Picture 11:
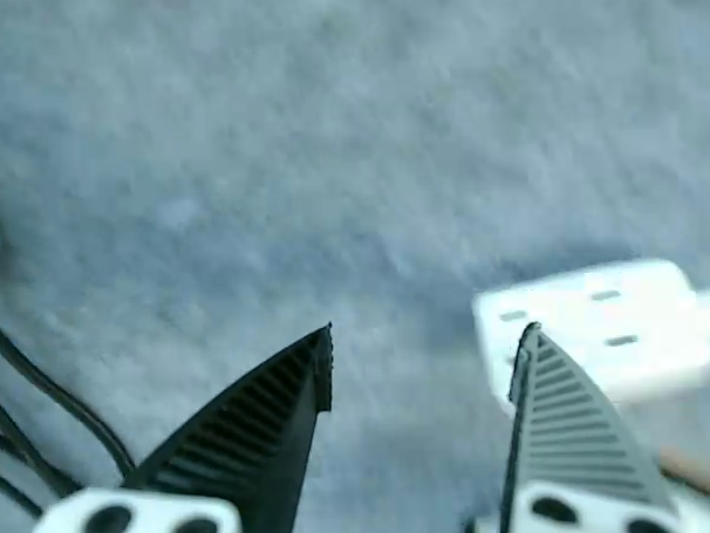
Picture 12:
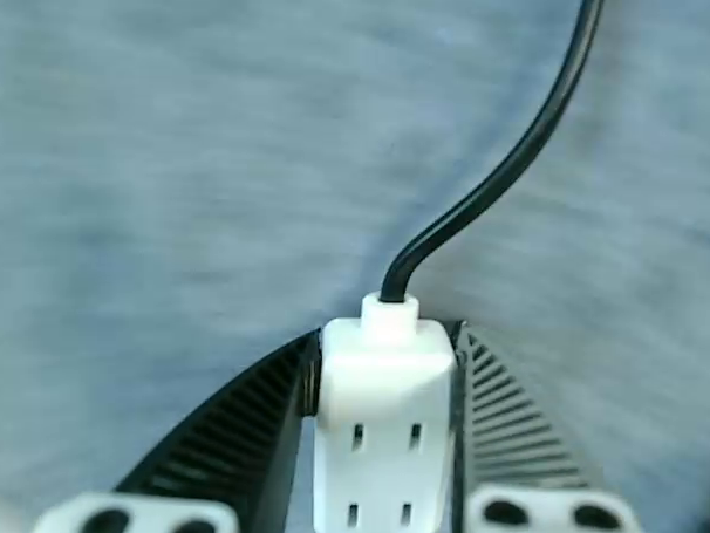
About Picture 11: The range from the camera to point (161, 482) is 0.08m.
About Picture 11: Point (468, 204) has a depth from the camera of 0.14m.
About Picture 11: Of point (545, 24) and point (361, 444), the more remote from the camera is point (361, 444).
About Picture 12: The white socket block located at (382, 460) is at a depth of 0.12m.
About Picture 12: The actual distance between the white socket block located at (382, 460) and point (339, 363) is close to 0.03m.
